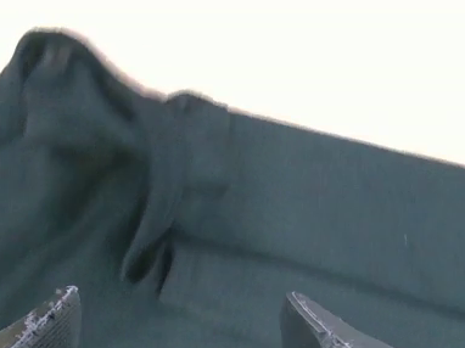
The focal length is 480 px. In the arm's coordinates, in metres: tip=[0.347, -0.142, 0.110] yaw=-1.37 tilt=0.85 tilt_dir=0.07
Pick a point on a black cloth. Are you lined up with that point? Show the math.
Black cloth: pixel (184, 211)
Where the gripper would land if lowered straight down: (160, 274)
Gap right in the picture ≈ 0.011 m
Gap up in the picture ≈ 0.031 m
Picture right, in the arm's axes = (cos(yaw), sin(yaw)) = (cos(-1.37), sin(-1.37)) = (0.199, -0.980)
Picture up, in the arm's axes = (-sin(yaw), cos(yaw)) = (0.980, 0.199)
Move = gap right · picture right + gap up · picture up = 0.011 · (0.199, -0.980) + 0.031 · (0.980, 0.199) = (0.033, -0.005) m
Goal = tip + move = (0.347, -0.142) + (0.033, -0.005) = (0.380, -0.147) m
Distance to move = √(0.033² + (-0.005)²) = 0.033 m
Lined up (within 0.02 m)? 0.033 ≥ 0.02, so no
